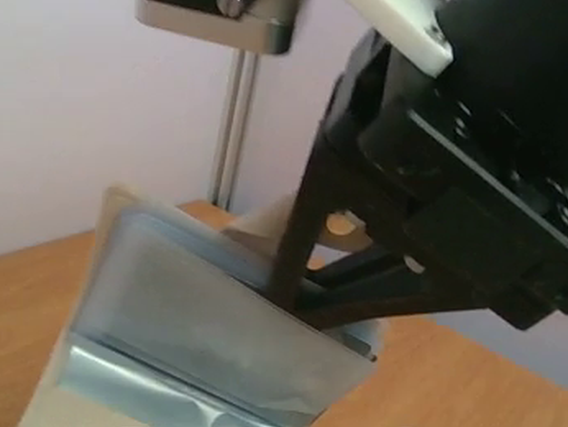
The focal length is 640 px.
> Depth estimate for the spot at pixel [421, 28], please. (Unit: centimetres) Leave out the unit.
14.3
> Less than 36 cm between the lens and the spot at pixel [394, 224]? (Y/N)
Y
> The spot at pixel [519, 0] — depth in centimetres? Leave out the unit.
13.7
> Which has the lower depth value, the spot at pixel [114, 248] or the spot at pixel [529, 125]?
spot at pixel [529, 125]
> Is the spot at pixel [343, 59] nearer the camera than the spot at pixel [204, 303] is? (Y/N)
N
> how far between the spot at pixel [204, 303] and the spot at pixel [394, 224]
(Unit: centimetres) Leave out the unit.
8.3
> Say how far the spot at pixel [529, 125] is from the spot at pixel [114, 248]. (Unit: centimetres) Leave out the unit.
13.7
